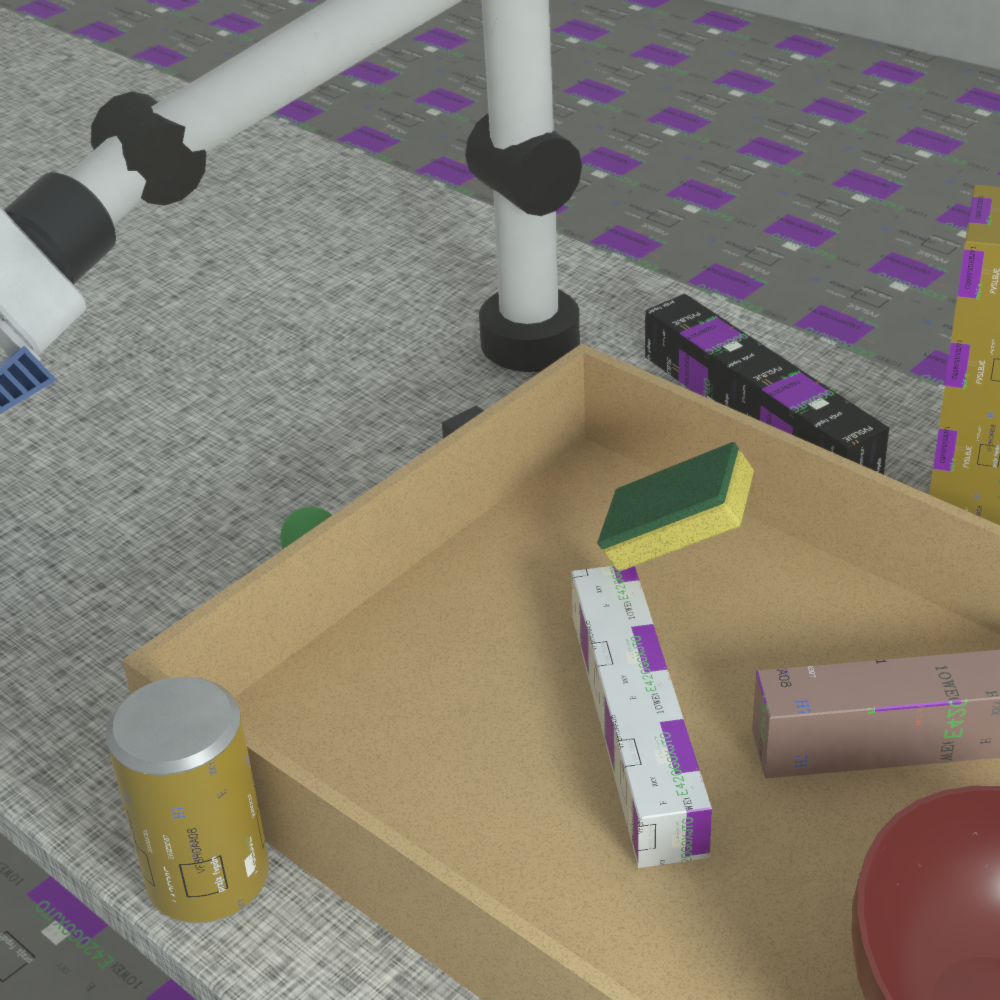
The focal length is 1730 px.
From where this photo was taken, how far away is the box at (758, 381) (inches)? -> The box at (758, 381) has a depth from the camera of 46.9in.
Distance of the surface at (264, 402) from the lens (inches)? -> The camera sees the surface at (264, 402) at a depth of 50.2in.
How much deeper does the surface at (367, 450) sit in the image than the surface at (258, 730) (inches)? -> The surface at (367, 450) sits deeper in the scene than the surface at (258, 730), by 8.5in.
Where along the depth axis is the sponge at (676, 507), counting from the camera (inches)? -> From where the picture was taken, the sponge at (676, 507) is about 39.7in away.
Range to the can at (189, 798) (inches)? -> The depth of the can at (189, 798) is 33.1in.
